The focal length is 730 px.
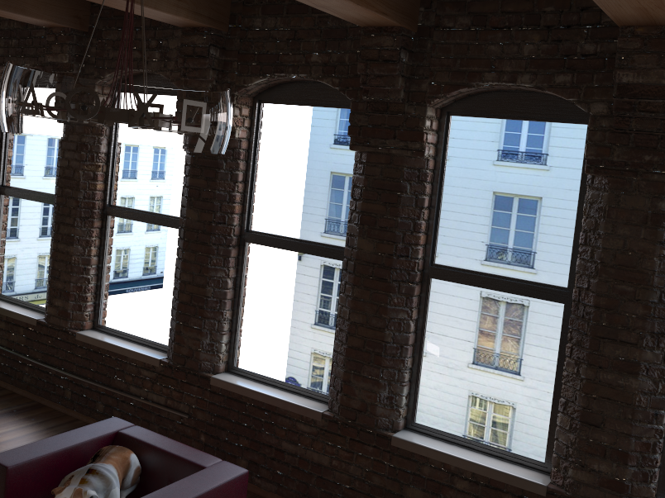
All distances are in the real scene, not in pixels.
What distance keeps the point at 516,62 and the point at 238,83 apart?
197 cm

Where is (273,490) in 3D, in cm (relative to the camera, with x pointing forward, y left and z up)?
(507, 40, -162)

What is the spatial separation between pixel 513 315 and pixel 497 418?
2.02 ft

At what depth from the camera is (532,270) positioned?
4.22 meters

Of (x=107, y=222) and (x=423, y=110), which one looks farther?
(x=107, y=222)

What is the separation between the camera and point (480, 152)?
4.34 m

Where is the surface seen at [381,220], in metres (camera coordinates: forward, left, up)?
(4.51, -0.30, 0.18)

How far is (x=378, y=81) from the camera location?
427 centimetres

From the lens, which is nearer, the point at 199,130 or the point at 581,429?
the point at 199,130

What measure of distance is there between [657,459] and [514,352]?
910 millimetres

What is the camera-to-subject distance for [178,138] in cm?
240

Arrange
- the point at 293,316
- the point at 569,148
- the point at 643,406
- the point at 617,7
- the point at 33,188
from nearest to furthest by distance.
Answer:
the point at 617,7, the point at 643,406, the point at 569,148, the point at 293,316, the point at 33,188

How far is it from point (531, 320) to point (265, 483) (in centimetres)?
217

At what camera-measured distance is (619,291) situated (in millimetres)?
3780

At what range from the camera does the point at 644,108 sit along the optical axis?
354 centimetres

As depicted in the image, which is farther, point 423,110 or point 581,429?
point 423,110

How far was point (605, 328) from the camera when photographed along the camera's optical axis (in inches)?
151

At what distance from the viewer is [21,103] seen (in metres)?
2.33

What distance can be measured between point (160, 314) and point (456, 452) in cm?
260

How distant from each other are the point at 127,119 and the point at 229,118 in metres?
0.44

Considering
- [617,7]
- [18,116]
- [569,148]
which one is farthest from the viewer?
[569,148]

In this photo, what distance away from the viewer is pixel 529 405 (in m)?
4.25

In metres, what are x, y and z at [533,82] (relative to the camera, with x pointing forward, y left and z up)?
(3.91, -1.09, 0.91)
